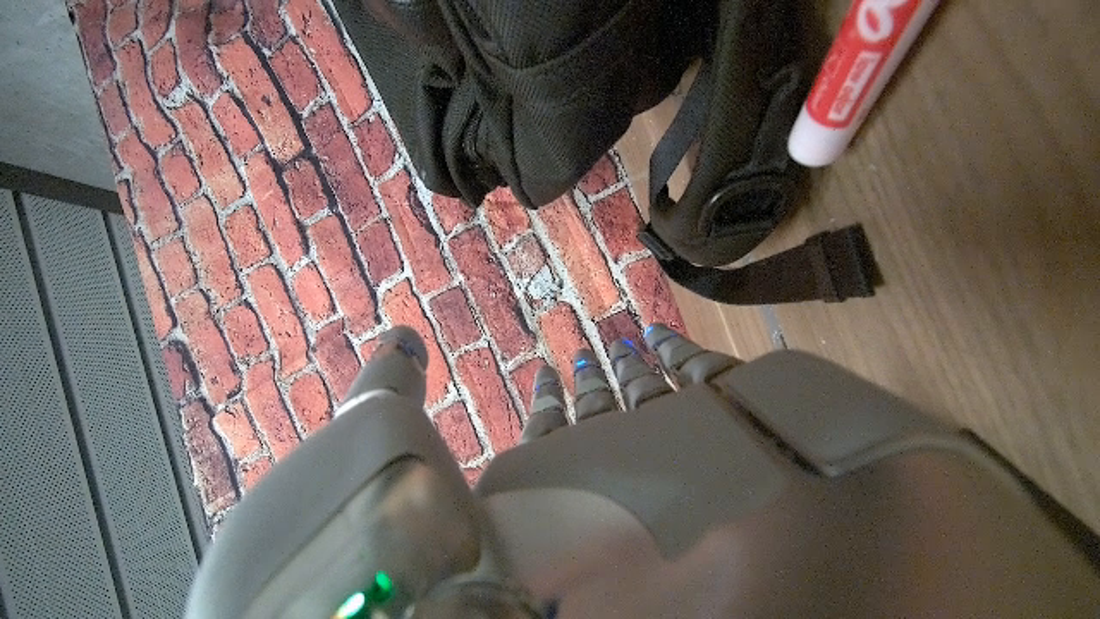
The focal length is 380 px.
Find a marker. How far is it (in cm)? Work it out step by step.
Pixel: (855, 73)
Endpoints: (827, 55), (882, 90)
Size in pixels = sqrt((882 - 827)**2 + (90 - 55)**2) = 65 px
Real size ~ 1.8 cm
Depth = focal length * real size / size in pixels = 380 * 1.8 / 65 = 10.5 cm
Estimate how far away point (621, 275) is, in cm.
53.7
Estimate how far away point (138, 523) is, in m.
1.126
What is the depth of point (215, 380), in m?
0.641
